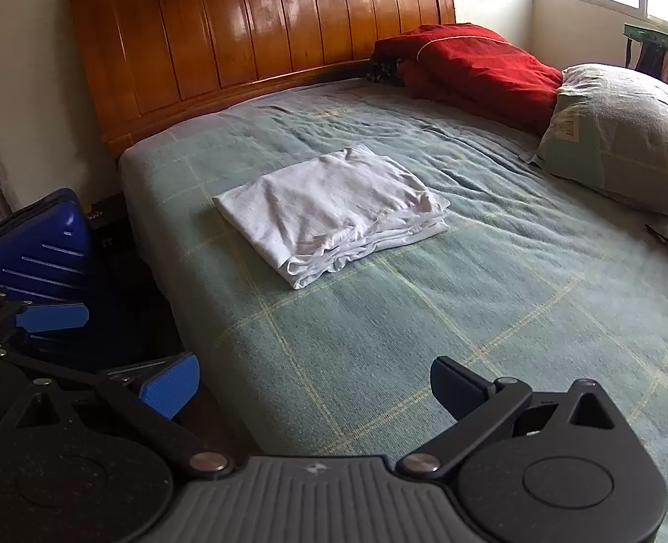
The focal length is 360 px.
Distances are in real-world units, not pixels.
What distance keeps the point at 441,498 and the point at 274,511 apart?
0.087ft

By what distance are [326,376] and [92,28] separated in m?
0.99

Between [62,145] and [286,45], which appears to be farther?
[286,45]

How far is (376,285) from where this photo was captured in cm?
37.6

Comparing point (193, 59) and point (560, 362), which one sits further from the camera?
point (193, 59)

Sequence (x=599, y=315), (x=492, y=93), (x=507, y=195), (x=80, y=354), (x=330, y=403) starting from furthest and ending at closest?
(x=492, y=93) → (x=80, y=354) → (x=507, y=195) → (x=599, y=315) → (x=330, y=403)

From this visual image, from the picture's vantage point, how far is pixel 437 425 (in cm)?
26.0

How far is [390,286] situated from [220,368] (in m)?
0.19

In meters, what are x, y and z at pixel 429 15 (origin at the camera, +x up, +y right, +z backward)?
(1.051, 0.406, -1.185)

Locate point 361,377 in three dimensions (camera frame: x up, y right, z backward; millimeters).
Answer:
(-90, 24, -297)

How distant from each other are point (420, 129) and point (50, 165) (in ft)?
3.40

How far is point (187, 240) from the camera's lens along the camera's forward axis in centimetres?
46.1

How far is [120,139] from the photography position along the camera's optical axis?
2.646 feet

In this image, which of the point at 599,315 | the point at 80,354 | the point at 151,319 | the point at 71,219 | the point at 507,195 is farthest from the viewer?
the point at 151,319

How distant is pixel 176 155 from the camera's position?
0.68m

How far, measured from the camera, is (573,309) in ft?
1.11

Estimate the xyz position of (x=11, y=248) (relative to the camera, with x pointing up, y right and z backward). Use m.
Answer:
(0.048, -0.632, -0.501)

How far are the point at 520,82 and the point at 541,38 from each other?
1780mm

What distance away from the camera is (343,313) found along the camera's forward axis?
0.35 meters

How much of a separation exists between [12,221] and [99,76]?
437 mm

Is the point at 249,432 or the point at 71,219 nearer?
the point at 249,432

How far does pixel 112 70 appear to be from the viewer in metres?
0.70

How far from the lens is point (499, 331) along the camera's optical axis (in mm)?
324
